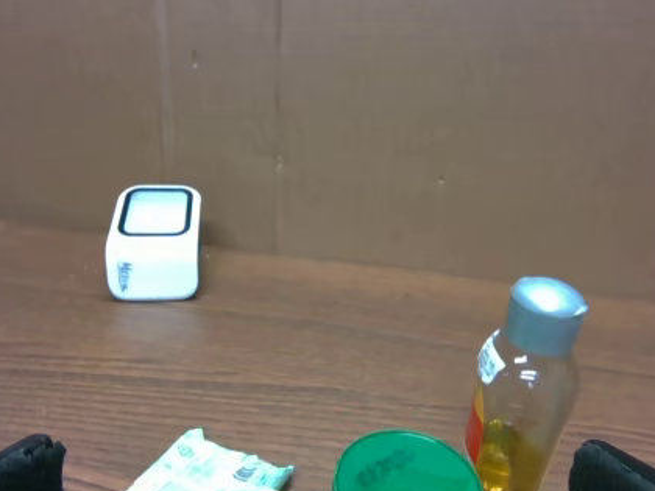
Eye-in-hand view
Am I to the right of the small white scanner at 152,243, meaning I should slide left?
Yes

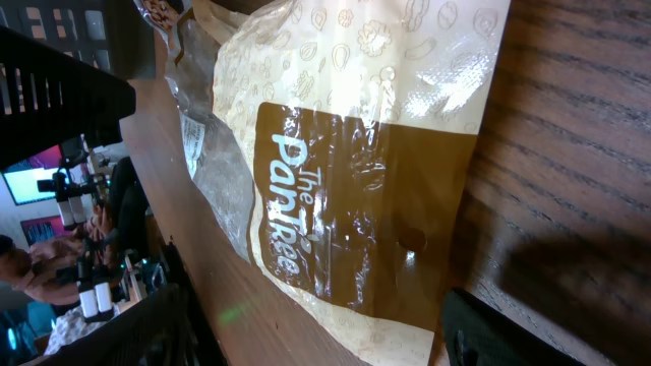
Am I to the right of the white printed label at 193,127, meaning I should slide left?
Yes

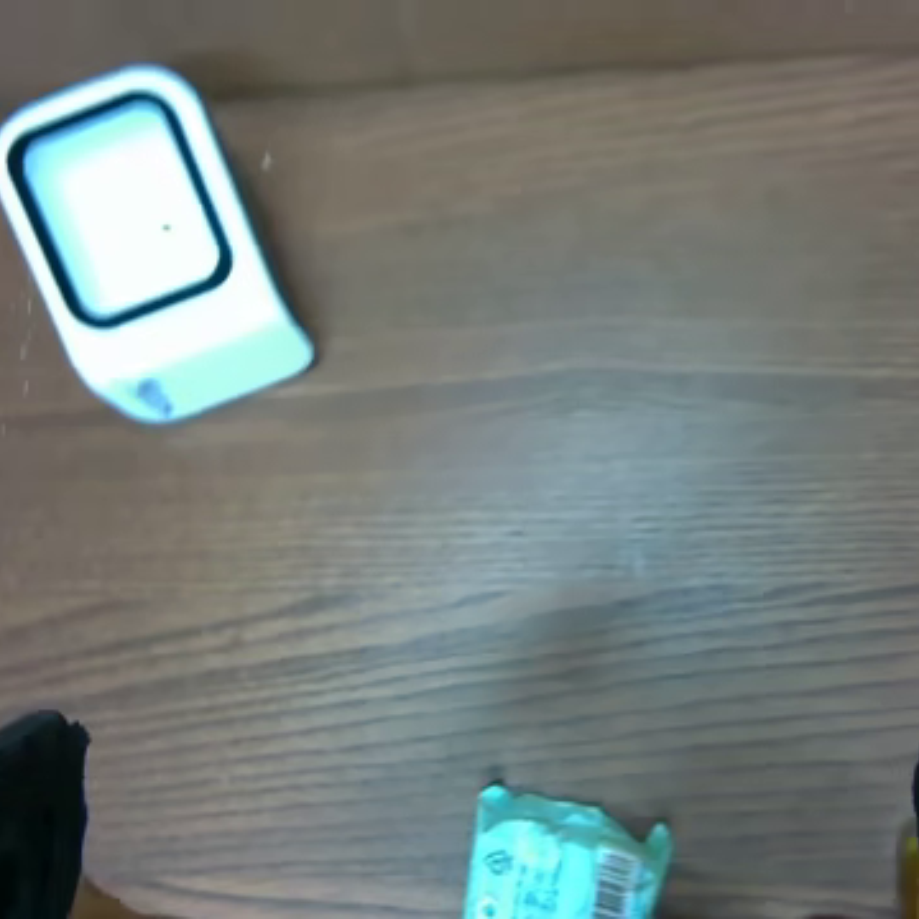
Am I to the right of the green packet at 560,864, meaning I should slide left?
No

